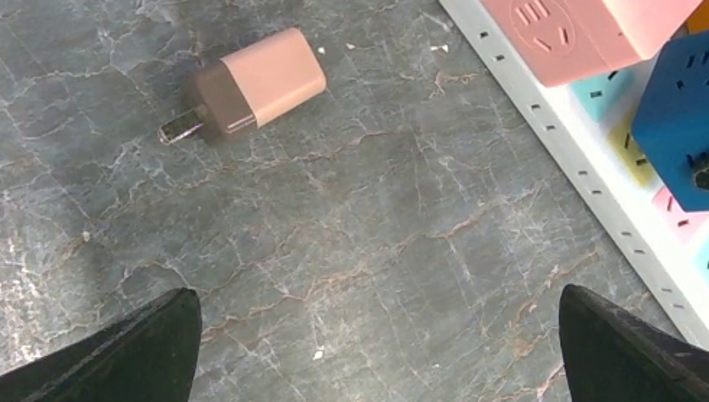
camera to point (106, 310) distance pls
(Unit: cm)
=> ~24.4 centimeters
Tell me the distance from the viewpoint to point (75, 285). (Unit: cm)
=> ~24.1 centimeters
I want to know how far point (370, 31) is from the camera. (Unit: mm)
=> ~282 millimeters
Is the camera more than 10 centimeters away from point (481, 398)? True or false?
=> true
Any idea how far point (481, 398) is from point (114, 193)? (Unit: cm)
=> ~19.3 centimeters
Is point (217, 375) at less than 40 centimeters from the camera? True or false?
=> true
